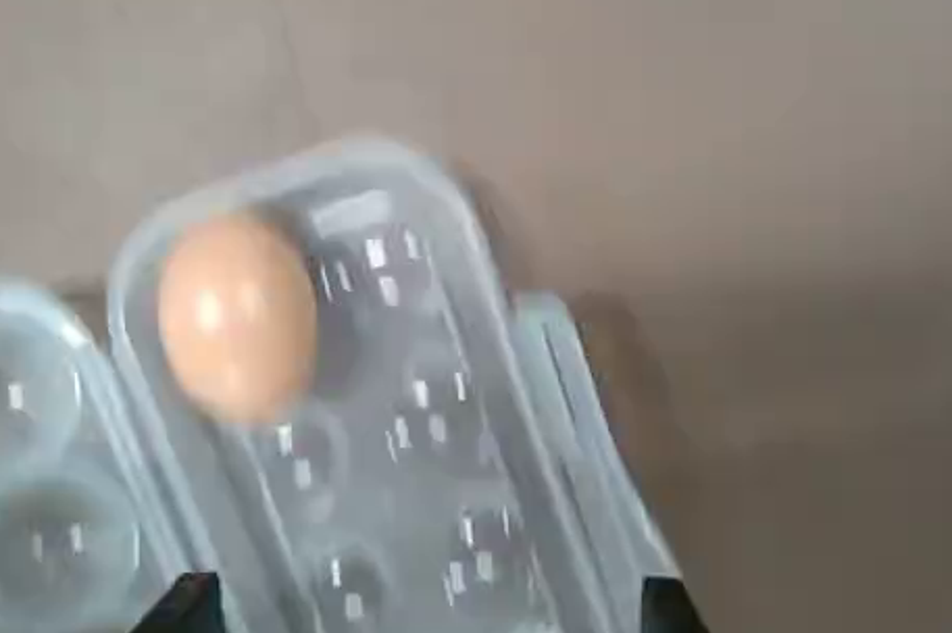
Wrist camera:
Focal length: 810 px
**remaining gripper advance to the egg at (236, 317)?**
about 5.9cm

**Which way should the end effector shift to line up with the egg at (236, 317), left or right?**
left

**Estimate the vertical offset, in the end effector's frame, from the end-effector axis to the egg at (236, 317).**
4.8cm up

